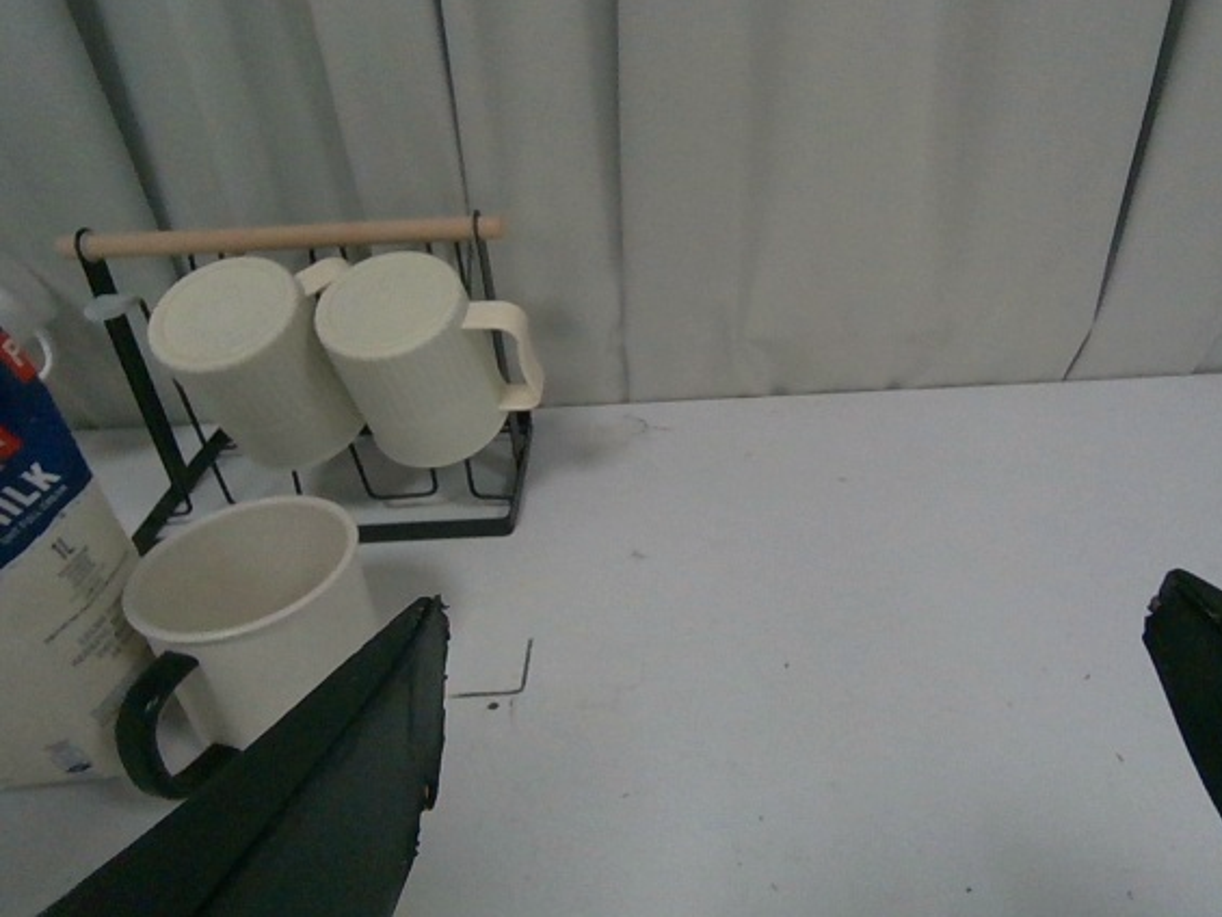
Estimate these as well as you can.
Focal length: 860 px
**Question:** Teleop here, how wide is the cup seen at (401, 331) so I can set the jaws? No need to be exact. Spell it out.
**Answer:** Ninety-six millimetres.

**Question:** how far away is the cup seen at (401, 331) from the camera in this shot
No need to be exact. Spell it out.
**Answer:** Four hundred twenty-four millimetres.

